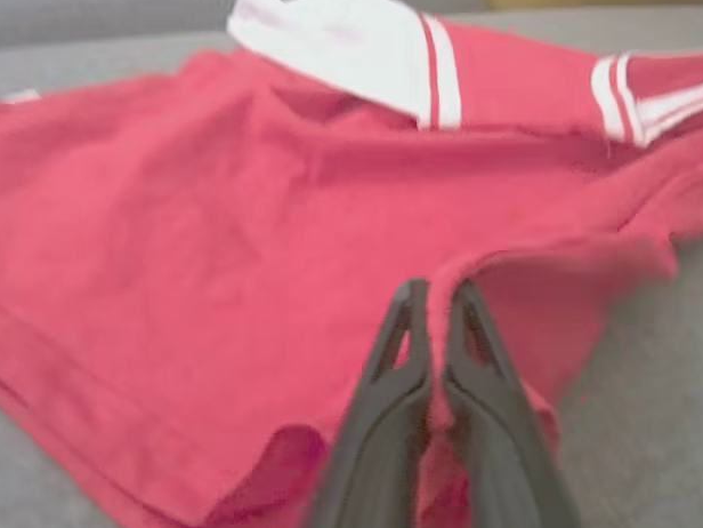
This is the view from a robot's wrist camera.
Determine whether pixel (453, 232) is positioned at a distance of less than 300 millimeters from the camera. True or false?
True
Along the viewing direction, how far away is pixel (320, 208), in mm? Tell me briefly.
From the viewpoint of this photo, pixel (320, 208) is 206 millimeters away.
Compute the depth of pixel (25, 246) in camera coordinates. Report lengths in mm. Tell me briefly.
Pixel (25, 246) lies at roughly 188 millimeters from the camera.
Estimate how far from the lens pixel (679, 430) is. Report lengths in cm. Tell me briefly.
The depth of pixel (679, 430) is 15.5 centimeters.
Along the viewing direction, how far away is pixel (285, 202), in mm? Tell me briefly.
From where the picture was taken, pixel (285, 202) is about 207 millimeters away.
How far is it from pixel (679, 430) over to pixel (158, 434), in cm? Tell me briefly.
Straight-line distance, pixel (679, 430) to pixel (158, 434): 14.5 centimeters.
